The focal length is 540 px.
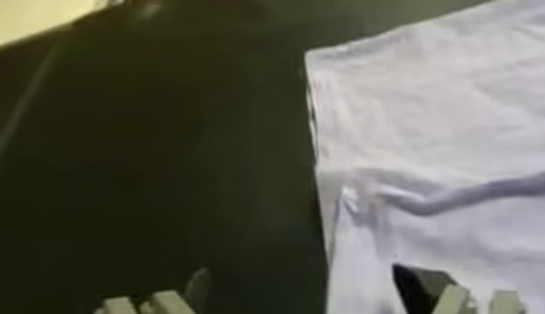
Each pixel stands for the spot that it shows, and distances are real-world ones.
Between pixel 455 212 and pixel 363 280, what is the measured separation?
0.06 metres

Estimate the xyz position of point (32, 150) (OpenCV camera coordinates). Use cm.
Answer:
(-21.7, -0.6, 48.9)

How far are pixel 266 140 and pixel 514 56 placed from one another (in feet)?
0.59

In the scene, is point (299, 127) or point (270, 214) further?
point (299, 127)

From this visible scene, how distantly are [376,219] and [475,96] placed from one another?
11.1 cm

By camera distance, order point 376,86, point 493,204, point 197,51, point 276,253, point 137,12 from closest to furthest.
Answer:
1. point 493,204
2. point 276,253
3. point 376,86
4. point 197,51
5. point 137,12

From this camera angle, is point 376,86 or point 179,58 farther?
point 179,58

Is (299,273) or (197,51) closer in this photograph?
(299,273)

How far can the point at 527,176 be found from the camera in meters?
0.28

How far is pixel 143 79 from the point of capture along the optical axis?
517mm

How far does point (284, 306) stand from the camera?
0.29 metres

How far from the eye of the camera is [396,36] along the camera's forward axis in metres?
0.43

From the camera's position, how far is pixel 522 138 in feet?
1.00

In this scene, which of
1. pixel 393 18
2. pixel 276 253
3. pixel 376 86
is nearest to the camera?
pixel 276 253

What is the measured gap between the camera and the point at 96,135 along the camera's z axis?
0.47 meters

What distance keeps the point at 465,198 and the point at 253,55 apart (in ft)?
0.84

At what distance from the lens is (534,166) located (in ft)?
0.94

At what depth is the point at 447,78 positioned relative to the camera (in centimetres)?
36.5

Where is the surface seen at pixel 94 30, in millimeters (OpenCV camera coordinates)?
(-212, -151, 643)

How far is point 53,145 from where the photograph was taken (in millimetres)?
482

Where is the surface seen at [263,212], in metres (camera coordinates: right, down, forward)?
(-0.006, 0.035, 0.342)

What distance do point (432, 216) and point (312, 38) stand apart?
0.23 meters

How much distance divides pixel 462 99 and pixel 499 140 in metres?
0.05
